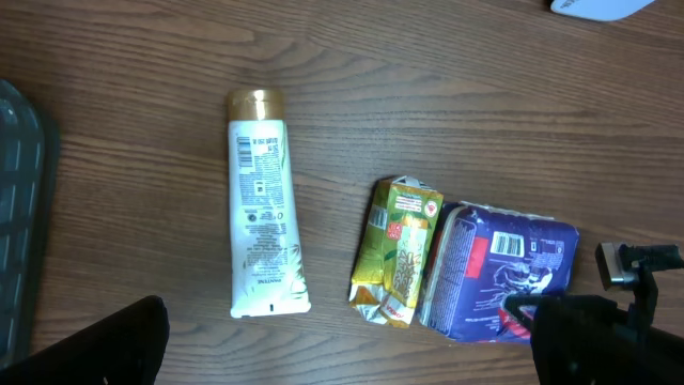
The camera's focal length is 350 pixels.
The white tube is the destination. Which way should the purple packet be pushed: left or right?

Left.

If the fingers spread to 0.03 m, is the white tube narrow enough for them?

No.

